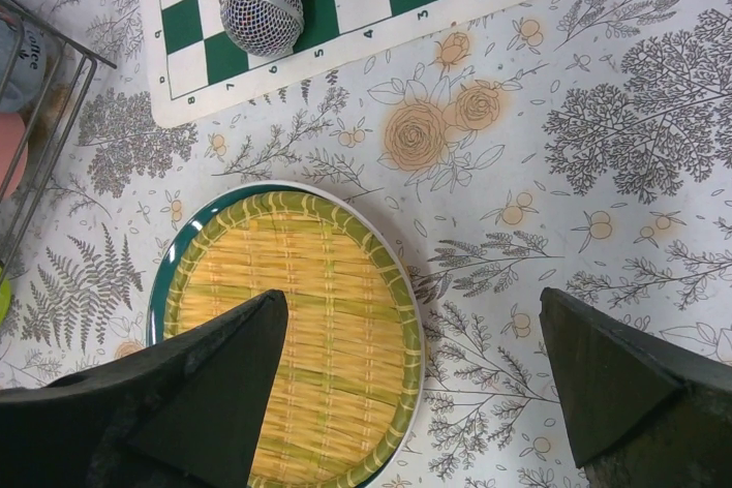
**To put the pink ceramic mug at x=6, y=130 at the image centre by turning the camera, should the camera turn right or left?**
Left.

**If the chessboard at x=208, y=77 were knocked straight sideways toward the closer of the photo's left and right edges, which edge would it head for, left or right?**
Left.

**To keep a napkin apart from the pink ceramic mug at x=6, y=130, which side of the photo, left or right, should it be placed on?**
Right.

